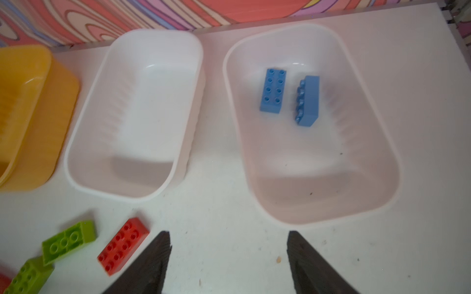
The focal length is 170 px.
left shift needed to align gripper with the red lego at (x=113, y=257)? Yes
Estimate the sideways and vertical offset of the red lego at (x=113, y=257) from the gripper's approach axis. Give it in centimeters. 15.2 cm left and 14.2 cm down
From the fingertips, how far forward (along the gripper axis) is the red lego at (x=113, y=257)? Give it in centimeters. 7.7 cm
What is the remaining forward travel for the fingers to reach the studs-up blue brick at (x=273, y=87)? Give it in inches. 8.1 in
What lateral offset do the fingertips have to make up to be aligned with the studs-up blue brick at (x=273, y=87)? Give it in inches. 3.0 in right
